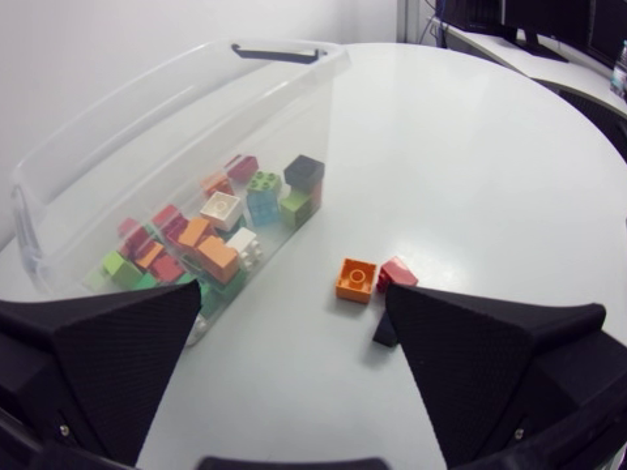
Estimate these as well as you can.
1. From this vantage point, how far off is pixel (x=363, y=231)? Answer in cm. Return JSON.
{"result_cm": 31.9}
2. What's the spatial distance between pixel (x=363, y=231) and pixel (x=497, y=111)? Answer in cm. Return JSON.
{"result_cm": 43.4}
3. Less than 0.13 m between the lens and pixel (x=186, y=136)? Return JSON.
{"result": false}
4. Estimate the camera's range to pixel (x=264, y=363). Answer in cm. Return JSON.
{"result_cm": 23.6}
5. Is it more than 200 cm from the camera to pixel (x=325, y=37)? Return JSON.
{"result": false}
